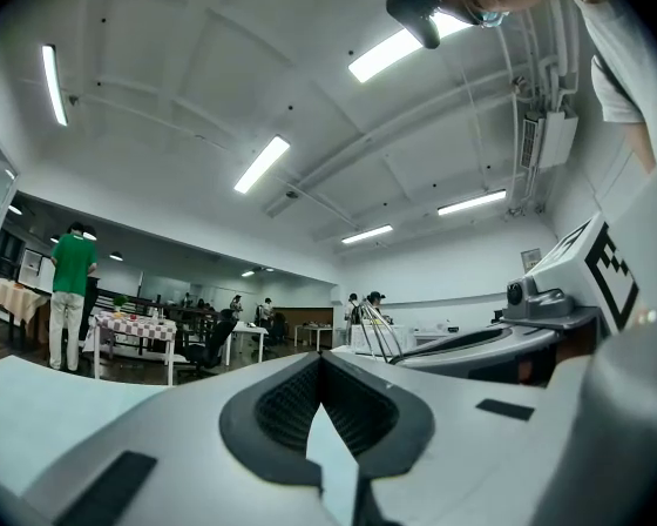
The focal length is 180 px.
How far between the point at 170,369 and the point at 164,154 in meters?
3.608

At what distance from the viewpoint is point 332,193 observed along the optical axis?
3454 millimetres

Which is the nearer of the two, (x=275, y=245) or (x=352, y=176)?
(x=352, y=176)

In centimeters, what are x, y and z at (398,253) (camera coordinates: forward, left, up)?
(457.2, -185.2, 26.8)

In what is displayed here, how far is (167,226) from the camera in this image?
2365mm

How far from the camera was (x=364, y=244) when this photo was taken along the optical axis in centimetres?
501.8

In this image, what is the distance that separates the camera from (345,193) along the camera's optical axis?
343.8cm

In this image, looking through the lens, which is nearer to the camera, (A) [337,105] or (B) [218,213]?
(A) [337,105]

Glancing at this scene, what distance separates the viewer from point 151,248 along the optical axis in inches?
141.96

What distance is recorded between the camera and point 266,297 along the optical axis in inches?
200.38

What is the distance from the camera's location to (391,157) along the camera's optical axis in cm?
257.0

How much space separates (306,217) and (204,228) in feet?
7.625

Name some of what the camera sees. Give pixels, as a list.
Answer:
- glasses [374, 335]

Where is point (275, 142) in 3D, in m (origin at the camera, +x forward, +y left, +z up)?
(1.643, 0.553, 1.296)

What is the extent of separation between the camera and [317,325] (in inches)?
199.47

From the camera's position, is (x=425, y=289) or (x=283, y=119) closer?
(x=283, y=119)

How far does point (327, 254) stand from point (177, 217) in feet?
13.149

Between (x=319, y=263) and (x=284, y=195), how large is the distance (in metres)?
2.311
